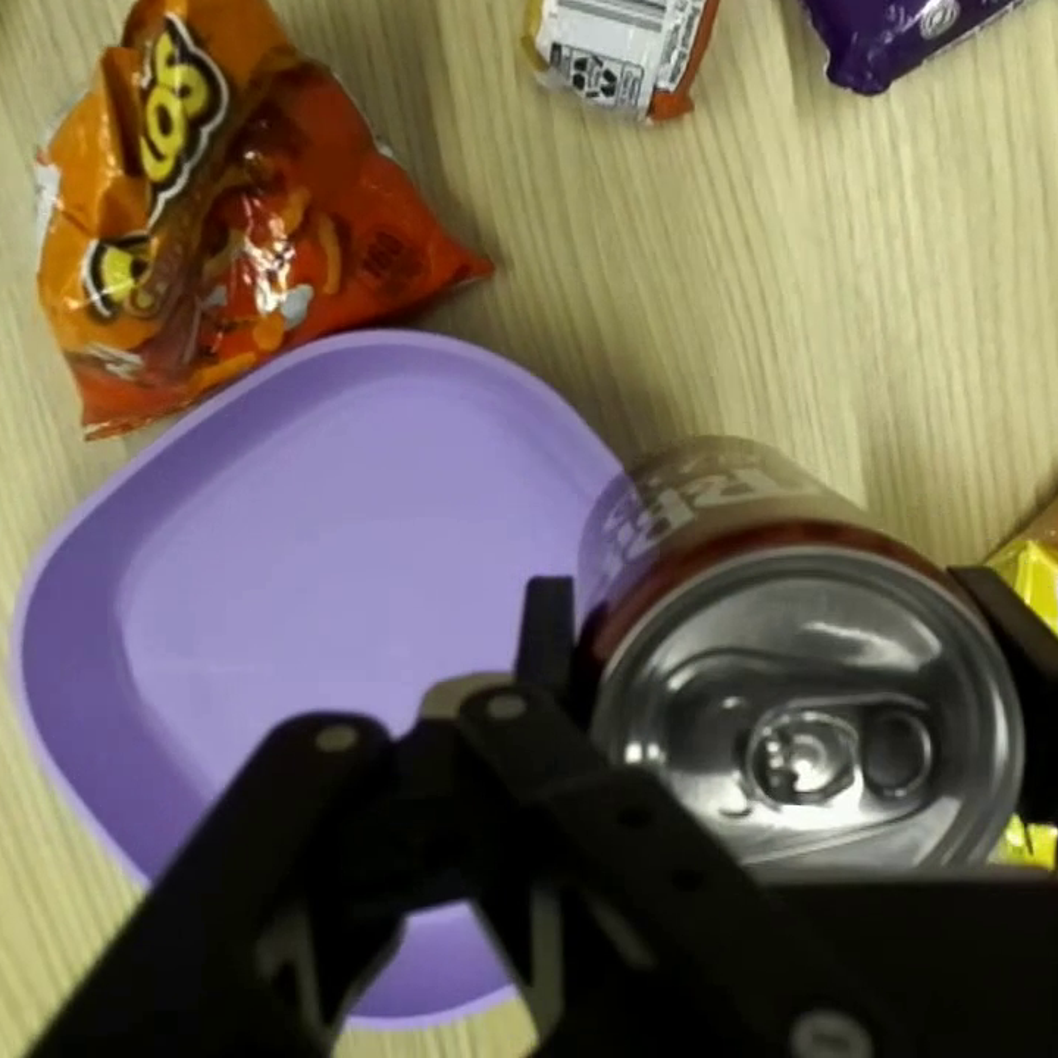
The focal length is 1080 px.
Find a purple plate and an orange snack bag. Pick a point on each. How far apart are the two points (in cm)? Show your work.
Purple plate: at (290, 567), depth ≈ 31.1 cm
Orange snack bag: at (243, 232), depth ≈ 24.5 cm
Offset in the image plane ≈ 7.9 cm
Depth offset = 31.1 - 24.5 = 6.6 cm
Distance = √(offset in the image plane² + depth offset²) = √(7.9² + 6.6²) = 10.3 cm
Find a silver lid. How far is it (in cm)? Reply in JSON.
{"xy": [805, 692], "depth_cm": 13.5}
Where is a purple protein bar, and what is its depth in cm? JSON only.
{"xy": [883, 49], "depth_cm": 25.1}
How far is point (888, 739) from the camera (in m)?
0.135
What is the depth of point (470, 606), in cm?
31.0
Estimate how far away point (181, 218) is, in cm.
22.5
